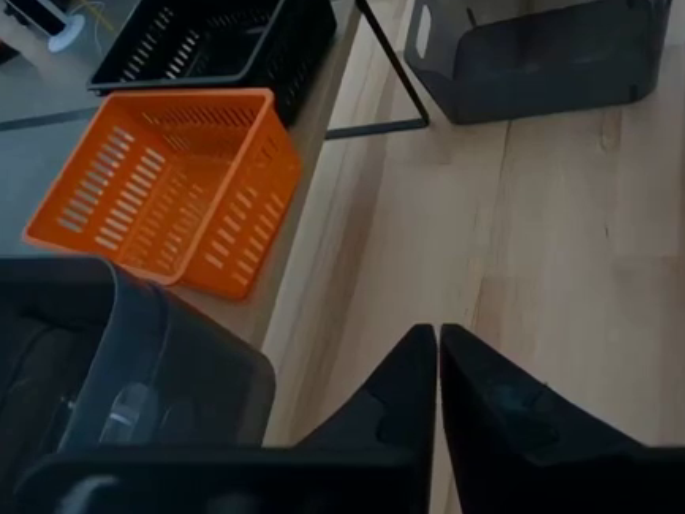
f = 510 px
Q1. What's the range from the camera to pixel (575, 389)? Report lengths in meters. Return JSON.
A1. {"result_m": 0.326}

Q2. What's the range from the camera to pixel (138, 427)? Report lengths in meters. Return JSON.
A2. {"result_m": 0.195}

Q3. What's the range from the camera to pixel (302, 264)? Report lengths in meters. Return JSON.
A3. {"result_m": 0.486}

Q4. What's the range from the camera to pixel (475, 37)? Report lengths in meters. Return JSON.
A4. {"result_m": 0.503}

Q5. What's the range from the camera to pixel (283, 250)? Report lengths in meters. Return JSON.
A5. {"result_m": 0.309}

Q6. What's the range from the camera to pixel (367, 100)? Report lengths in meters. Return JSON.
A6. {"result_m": 0.542}

